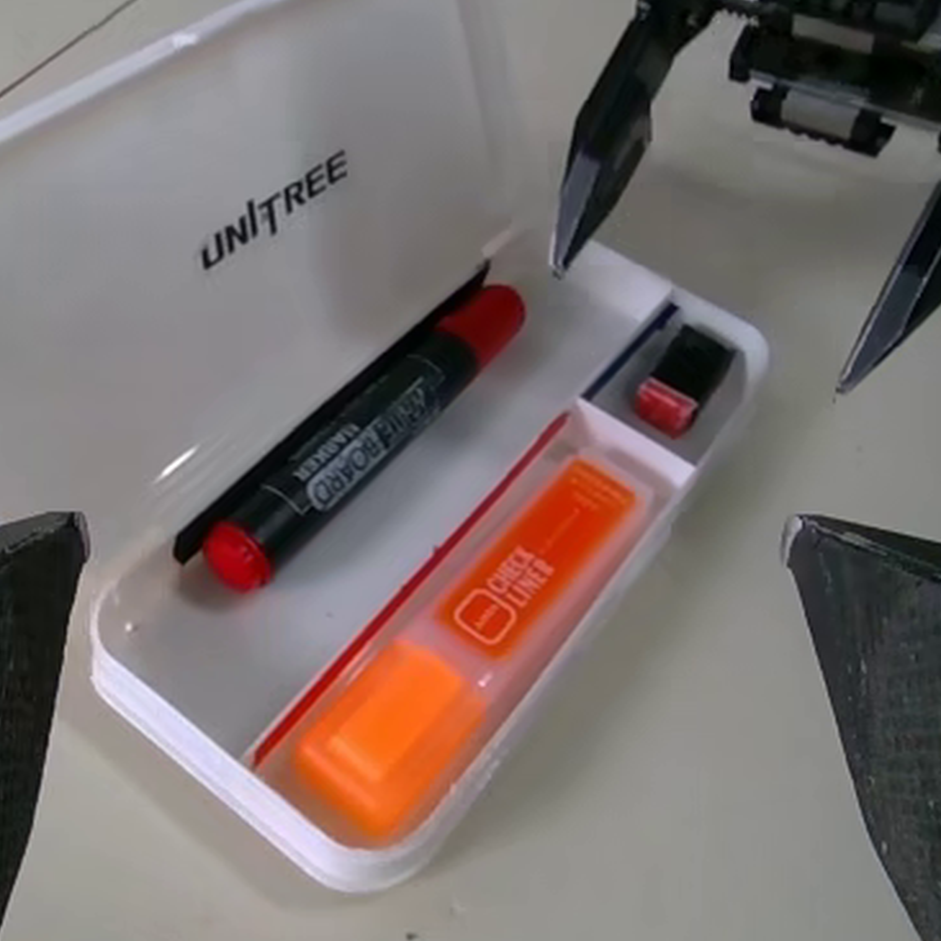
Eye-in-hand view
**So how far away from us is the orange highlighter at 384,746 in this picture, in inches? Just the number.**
8.0

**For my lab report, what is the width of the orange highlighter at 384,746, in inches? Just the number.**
1.2

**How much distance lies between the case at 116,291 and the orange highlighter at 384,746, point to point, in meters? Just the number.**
0.108

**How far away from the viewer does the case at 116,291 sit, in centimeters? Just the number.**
21.1

